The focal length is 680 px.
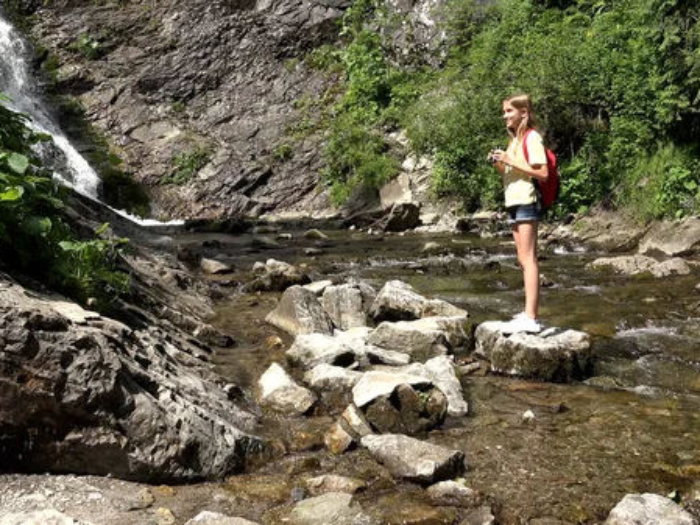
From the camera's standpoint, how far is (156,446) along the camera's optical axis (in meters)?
3.61

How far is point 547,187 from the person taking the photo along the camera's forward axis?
5.62m

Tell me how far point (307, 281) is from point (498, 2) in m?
19.6

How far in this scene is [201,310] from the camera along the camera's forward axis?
7715 millimetres

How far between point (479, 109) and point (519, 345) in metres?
15.0

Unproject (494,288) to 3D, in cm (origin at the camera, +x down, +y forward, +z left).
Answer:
(36, 941, -199)

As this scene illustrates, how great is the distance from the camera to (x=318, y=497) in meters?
3.40

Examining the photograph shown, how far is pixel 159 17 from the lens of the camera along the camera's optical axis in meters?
33.9

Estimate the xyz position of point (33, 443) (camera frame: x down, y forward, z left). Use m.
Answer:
(0.94, 3.45, 1.65)

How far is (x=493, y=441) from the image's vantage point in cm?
426

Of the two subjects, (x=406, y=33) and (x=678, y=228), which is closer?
(x=678, y=228)

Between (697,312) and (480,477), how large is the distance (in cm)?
509

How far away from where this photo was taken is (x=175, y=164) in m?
28.0

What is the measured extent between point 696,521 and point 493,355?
2550 millimetres

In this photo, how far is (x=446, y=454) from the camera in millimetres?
3763

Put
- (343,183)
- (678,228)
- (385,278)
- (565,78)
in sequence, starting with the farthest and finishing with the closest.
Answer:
(343,183) > (565,78) > (678,228) > (385,278)

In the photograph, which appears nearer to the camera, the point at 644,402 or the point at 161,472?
the point at 161,472

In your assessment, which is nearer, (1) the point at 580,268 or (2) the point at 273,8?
(1) the point at 580,268

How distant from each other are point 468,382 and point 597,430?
46.8 inches

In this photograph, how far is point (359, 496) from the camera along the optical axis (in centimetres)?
351

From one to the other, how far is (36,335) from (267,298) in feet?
17.3

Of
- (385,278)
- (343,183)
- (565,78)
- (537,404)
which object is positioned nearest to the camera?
(537,404)

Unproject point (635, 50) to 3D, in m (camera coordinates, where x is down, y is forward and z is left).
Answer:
(-5.01, 16.27, -6.72)
